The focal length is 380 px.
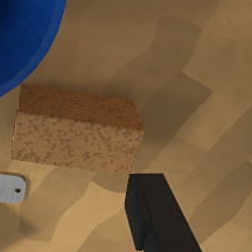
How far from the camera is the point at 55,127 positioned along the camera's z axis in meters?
0.18

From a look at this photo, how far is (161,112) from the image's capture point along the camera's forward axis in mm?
224

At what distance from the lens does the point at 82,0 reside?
0.18m

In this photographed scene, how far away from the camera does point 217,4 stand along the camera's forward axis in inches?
7.66
